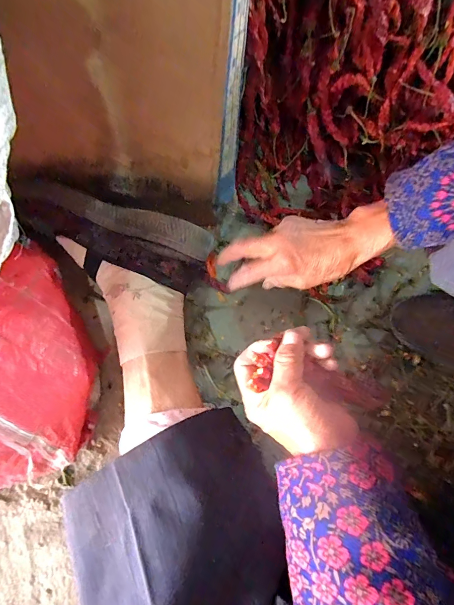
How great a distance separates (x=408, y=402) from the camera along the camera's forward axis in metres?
0.353

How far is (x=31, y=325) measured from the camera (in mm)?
298

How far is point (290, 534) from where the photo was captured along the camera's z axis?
22.3 cm

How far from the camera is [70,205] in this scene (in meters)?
0.335

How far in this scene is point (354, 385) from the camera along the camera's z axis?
0.368 metres

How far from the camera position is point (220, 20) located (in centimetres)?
23.4

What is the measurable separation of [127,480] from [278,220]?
0.329 metres

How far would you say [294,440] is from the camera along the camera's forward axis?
249 millimetres

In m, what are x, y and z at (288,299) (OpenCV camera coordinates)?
(0.075, -0.004, 0.399)

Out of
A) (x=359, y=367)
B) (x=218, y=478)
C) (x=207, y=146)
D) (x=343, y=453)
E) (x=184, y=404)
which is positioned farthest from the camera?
(x=359, y=367)

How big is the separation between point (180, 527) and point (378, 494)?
13.7cm

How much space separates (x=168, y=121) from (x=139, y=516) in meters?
0.332

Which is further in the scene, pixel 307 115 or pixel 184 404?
pixel 307 115

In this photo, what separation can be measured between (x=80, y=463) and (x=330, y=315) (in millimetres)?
314

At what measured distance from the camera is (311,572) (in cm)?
20.5

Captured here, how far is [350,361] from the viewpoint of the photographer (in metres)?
0.378

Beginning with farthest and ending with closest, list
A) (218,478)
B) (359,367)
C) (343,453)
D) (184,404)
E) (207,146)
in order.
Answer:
(359,367) → (207,146) → (184,404) → (218,478) → (343,453)

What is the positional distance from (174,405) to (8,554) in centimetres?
20.4

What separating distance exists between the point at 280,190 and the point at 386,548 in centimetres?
39.5

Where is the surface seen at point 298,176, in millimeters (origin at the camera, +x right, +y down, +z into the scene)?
(97, -172, 449)

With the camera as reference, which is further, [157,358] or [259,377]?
[157,358]

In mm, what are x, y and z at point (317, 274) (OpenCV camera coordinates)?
(85, -27, 307)
